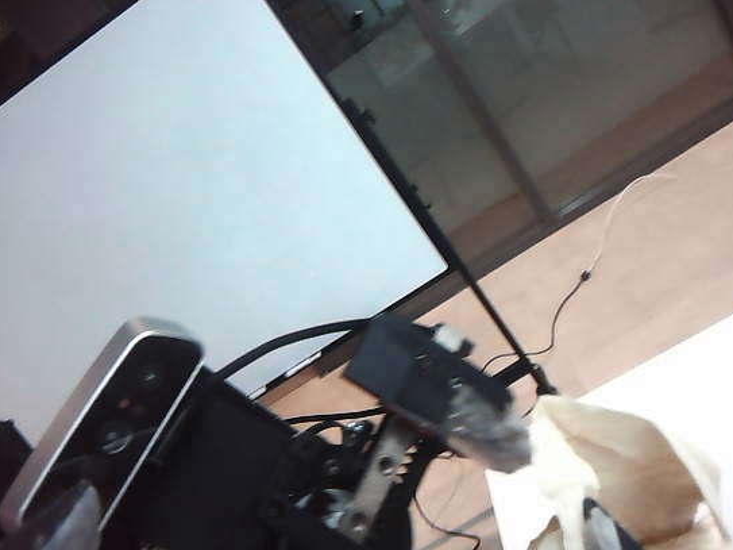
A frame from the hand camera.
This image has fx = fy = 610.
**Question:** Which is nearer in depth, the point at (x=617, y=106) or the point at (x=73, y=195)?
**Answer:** The point at (x=73, y=195).

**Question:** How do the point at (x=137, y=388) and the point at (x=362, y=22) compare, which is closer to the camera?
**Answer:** The point at (x=137, y=388).

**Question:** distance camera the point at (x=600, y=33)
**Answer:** 2.53m.

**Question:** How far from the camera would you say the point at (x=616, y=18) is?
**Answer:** 2.51m.

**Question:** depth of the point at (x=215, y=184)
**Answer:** 1.27m.

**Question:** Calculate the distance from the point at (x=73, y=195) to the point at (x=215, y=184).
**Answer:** 0.29m.

